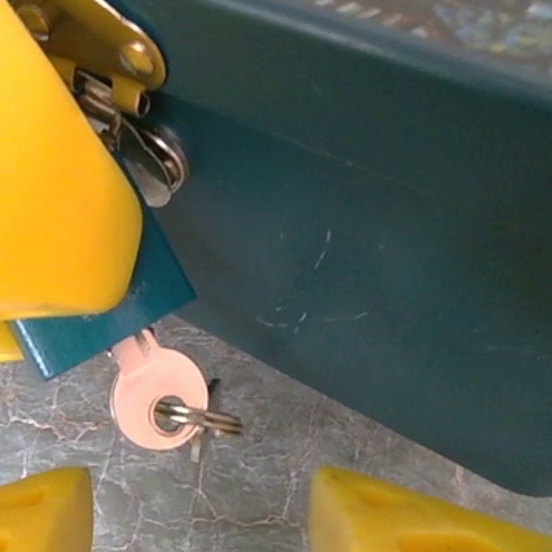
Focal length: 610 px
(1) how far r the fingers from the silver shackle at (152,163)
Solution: About 5 centimetres from the silver shackle at (152,163).
